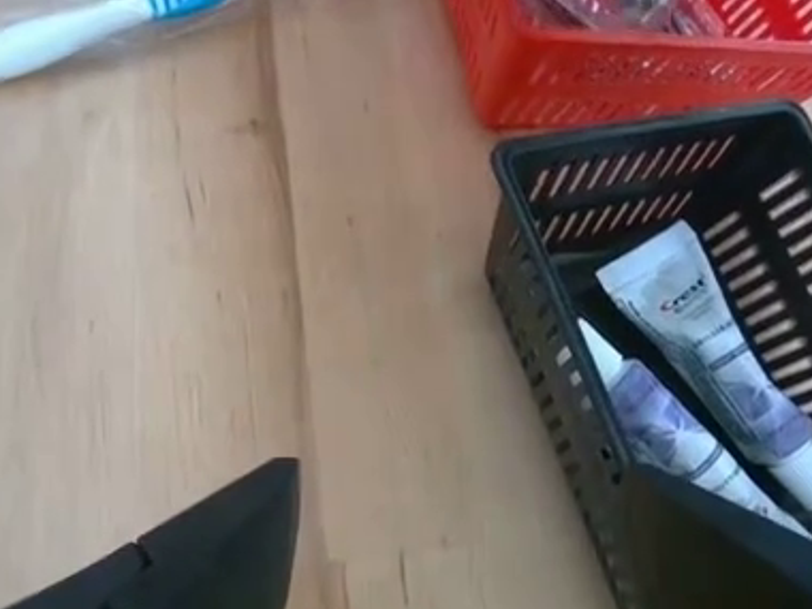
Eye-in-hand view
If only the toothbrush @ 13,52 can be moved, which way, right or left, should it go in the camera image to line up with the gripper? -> right
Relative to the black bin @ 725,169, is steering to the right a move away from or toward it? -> toward
